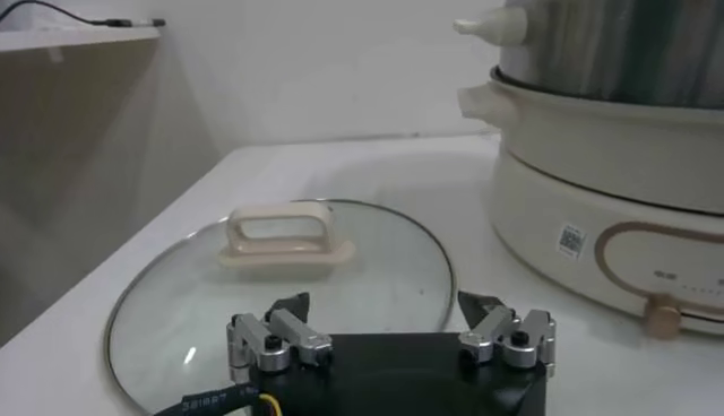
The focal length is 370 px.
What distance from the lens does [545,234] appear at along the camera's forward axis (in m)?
0.278

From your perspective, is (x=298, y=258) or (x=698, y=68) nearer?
(x=698, y=68)

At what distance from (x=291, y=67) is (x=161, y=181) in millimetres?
368

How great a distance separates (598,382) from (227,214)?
1.325 feet

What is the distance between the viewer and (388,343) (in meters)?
0.165

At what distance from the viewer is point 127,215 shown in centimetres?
81.0

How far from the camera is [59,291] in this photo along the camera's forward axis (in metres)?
0.935

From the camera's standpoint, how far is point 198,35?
2.041 ft

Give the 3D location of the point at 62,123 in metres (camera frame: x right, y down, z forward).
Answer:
(-0.579, -0.175, 0.715)

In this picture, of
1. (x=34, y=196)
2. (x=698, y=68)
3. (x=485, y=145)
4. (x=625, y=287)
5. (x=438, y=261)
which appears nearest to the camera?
(x=698, y=68)

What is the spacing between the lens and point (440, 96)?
64.1 centimetres

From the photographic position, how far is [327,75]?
64.0 cm

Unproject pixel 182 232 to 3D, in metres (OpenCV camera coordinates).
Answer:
(-0.208, 0.021, 0.432)

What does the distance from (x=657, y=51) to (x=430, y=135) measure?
0.495 m

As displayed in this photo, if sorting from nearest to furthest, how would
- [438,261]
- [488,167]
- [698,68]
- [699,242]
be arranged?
[698,68]
[699,242]
[438,261]
[488,167]

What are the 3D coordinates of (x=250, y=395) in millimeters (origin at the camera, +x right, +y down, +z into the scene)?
(-40, 66, 135)

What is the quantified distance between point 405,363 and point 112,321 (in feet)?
0.879

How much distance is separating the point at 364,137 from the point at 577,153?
481mm

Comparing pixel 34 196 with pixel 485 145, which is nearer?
pixel 485 145

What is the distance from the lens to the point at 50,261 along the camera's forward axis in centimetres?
89.0

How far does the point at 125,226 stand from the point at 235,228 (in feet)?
2.175

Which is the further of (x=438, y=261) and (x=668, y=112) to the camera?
(x=438, y=261)

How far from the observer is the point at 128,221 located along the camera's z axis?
81.8cm
